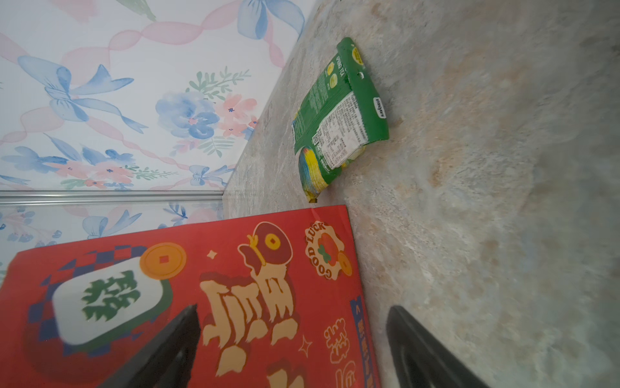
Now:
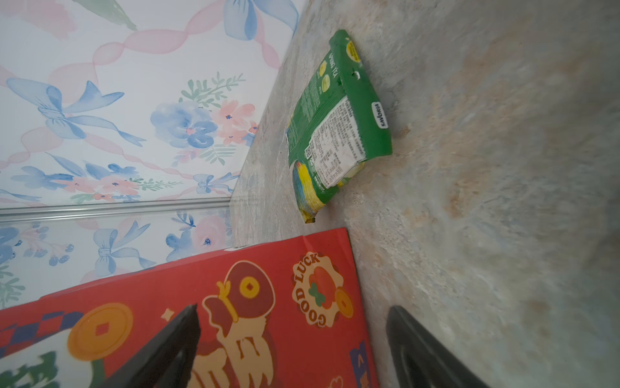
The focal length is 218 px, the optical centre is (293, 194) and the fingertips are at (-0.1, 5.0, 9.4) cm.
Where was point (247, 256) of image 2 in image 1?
[268, 219]
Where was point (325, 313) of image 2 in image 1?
[331, 269]
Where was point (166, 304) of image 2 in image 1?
[209, 247]
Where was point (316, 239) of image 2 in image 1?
[322, 212]
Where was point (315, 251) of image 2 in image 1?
[322, 221]
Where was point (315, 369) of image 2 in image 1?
[324, 309]
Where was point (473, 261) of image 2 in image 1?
[448, 218]
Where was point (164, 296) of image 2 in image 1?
[206, 241]
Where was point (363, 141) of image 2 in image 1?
[365, 127]
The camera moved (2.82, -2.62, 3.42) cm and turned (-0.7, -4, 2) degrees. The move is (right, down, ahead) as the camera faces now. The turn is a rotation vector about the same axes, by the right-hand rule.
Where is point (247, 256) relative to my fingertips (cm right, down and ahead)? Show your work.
In image 1: (268, 219)
Lens distortion: small
Without the rotation = (268, 219) rotated by (0.7, 4, -2) degrees = (284, 217)
Disparity in y = 217 - 256 = -39 px
Pixels from centre = 217 - 194 = 23 px
Depth = (focal length * move down - pixels from centre * move ahead) / disparity = (218 * (-2.62) - 23 * 3.42) / (-39) = (-571.16 - 78.66) / (-39) = -649.82 / (-39) = 16.7 cm
Right of the camera ~ -3.5 cm
Down from the camera ~ 4.5 cm
From the fingertips = (right, down, depth) - fingertips = (-3.5, 4.5, 16.7) - (-0.1, 5.0, 9.4) = (-3.4, -0.5, 7.3) cm
Would the fingertips close on that exact spot? no
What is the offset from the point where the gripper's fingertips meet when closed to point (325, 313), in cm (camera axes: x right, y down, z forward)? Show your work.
In image 1: (331, 269)
Lens distortion: small
Without the rotation = (331, 269) rotated by (0.7, 4, -2) degrees = (349, 265)
Disparity in y = 265 - 313 = -48 px
Pixels from centre = 265 - 194 = 71 px
Depth = (focal length * move down - pixels from centre * move ahead) / disparity = (218 * (-2.62) - 71 * 3.42) / (-48) = (-571.16 - 242.82) / (-48) = -813.98 / (-48) = 17.0 cm
Right of the camera ~ 2.5 cm
Down from the camera ~ 8.7 cm
From the fingertips = (right, down, depth) - fingertips = (2.5, 8.7, 17.0) - (-0.1, 5.0, 9.4) = (2.6, 3.7, 7.6) cm
Would the fingertips close on that exact spot? no
